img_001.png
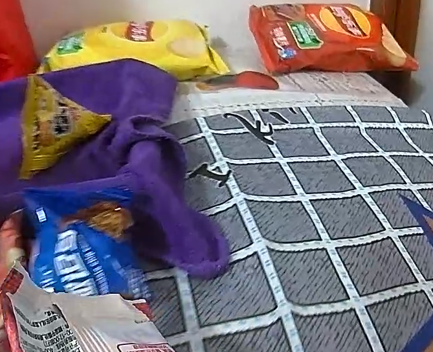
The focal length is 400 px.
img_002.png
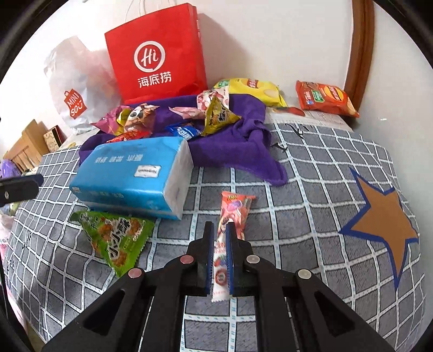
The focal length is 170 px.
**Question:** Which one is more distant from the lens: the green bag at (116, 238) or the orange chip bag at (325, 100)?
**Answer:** orange chip bag

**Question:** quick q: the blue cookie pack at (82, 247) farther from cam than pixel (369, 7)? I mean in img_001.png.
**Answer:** no

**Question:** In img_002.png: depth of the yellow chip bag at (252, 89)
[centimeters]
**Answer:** 35.4

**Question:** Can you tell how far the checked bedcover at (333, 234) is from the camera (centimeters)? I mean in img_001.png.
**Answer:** 21.4

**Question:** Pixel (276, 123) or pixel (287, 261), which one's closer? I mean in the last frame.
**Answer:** pixel (287, 261)

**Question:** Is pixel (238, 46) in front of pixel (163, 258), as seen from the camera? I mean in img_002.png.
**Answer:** no

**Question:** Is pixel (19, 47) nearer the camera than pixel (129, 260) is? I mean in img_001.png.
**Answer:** no

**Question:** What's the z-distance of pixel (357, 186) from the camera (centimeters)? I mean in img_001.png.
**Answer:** 25.0

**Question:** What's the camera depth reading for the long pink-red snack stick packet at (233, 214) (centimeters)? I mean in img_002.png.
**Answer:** 15.9

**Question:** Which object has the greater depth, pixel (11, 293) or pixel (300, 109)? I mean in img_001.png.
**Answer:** pixel (300, 109)

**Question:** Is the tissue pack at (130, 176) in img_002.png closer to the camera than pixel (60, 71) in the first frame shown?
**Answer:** yes

